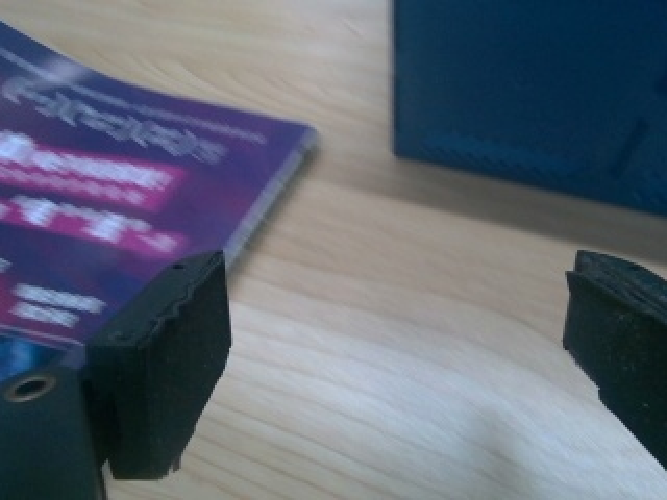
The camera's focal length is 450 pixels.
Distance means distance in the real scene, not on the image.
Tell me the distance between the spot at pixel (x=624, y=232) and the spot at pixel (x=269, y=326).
Estimated: 135 mm.

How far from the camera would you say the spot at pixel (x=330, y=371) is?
That's 147 mm.

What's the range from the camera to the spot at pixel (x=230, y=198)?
181 mm, roughly.

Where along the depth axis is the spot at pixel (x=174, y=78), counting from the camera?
Estimated at 248 mm.

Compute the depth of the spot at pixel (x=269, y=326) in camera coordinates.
158 mm.

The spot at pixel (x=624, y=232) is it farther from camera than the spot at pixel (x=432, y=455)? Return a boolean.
True

